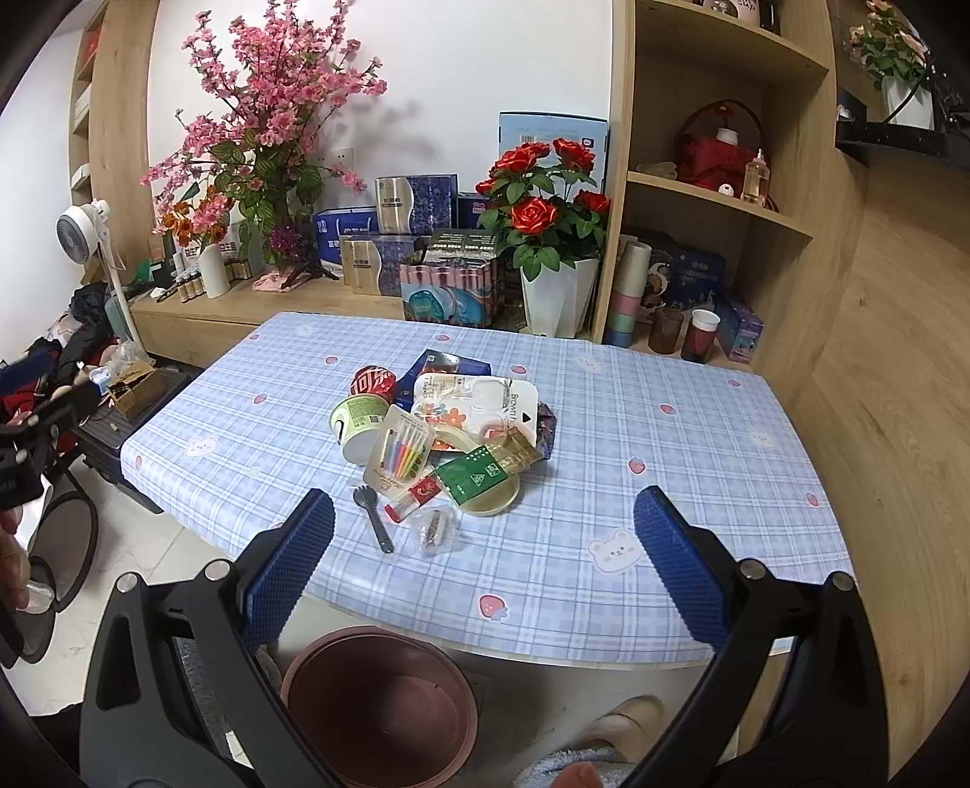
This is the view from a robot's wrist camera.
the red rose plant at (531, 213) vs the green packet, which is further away The red rose plant
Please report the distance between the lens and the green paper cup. 42.5 cm
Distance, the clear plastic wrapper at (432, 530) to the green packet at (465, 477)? 7.3 cm
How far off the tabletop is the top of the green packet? 5.9 cm
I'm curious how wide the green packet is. 6.2 cm
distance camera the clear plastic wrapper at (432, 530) 39.0 cm
